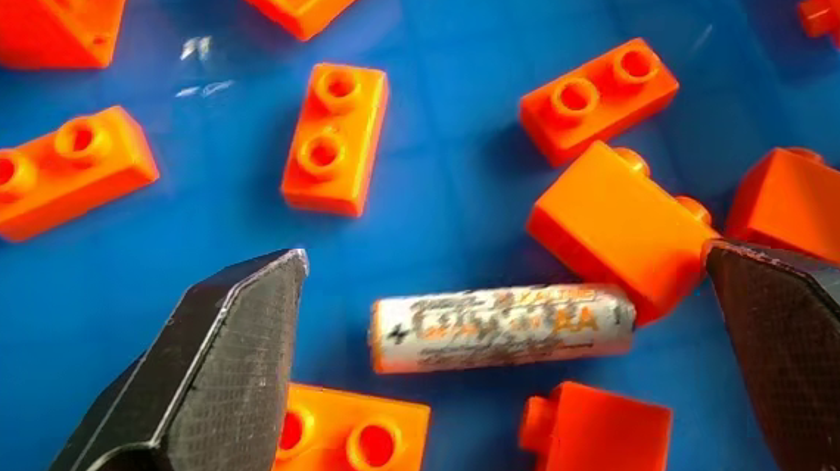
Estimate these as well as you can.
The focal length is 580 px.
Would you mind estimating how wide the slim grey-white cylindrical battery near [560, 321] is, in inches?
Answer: 0.5 in
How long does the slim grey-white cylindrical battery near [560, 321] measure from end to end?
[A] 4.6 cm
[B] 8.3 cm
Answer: [A]
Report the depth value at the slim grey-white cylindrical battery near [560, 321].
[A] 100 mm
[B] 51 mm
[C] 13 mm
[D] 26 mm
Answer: [A]
